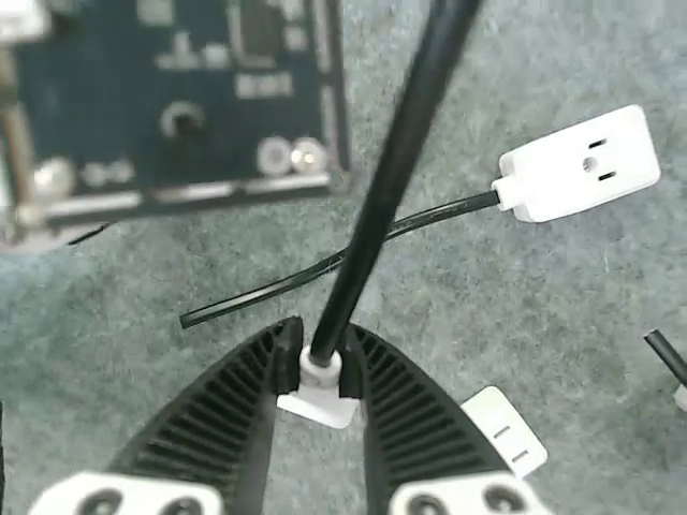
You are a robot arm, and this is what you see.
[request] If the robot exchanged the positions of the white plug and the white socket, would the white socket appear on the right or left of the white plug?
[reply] left
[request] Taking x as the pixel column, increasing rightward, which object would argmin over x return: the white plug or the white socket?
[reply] the white plug
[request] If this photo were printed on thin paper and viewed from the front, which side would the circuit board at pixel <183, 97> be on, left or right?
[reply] left
